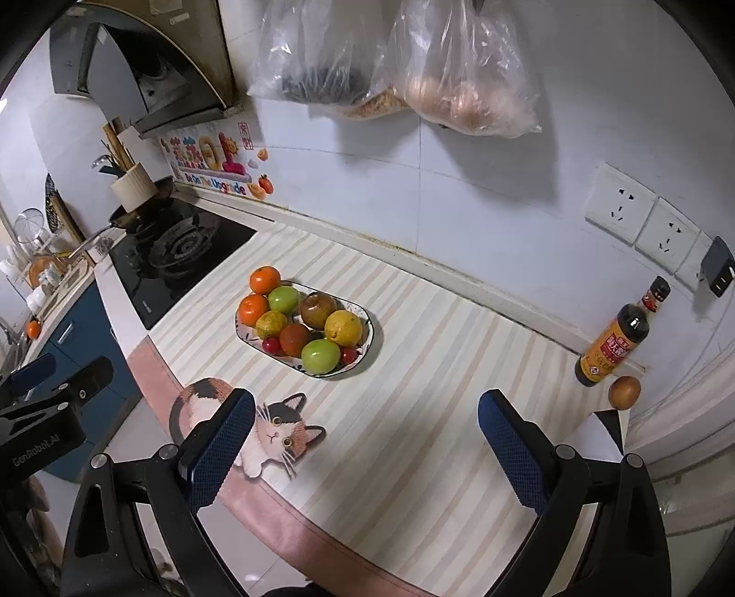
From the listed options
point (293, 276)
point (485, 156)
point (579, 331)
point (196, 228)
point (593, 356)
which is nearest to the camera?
point (485, 156)

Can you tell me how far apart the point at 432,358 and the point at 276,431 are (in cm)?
28.1

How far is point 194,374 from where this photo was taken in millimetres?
471

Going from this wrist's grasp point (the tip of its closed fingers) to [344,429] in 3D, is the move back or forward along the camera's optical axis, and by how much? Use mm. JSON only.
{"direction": "forward", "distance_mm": 273}

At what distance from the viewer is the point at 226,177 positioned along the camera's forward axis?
30.05 inches

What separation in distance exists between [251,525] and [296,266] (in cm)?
52.9

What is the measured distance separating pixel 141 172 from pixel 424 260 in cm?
103.2

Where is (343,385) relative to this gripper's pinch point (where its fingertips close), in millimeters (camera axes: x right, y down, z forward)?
(-37, 81, 319)

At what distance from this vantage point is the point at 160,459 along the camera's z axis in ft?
0.20

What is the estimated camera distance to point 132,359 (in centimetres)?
49.7

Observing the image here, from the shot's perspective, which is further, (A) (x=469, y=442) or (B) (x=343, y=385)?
(B) (x=343, y=385)

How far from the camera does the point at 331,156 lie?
1.603 ft

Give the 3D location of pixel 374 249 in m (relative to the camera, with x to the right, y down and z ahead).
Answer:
(0.018, -0.136, 0.607)

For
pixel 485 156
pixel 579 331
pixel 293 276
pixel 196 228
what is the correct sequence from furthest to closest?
pixel 196 228 > pixel 293 276 > pixel 579 331 > pixel 485 156

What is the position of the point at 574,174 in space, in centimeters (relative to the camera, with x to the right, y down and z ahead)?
(26.8, -17.7, 26.0)

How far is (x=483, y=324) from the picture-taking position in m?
0.50

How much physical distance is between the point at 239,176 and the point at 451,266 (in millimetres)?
655

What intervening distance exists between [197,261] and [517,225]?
0.75 metres

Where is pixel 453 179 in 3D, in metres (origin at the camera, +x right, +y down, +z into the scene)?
(0.134, -0.204, 0.387)

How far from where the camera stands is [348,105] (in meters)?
0.31

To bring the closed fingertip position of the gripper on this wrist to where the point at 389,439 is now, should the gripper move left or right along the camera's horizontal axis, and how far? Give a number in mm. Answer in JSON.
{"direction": "right", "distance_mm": 33}

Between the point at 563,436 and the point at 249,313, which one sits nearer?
the point at 563,436

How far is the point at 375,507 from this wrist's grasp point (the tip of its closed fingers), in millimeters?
305

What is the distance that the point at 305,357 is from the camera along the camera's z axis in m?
0.42

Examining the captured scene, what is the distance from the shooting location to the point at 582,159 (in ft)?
0.78

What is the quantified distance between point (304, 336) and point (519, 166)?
1.348ft

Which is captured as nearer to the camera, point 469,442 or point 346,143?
point 469,442
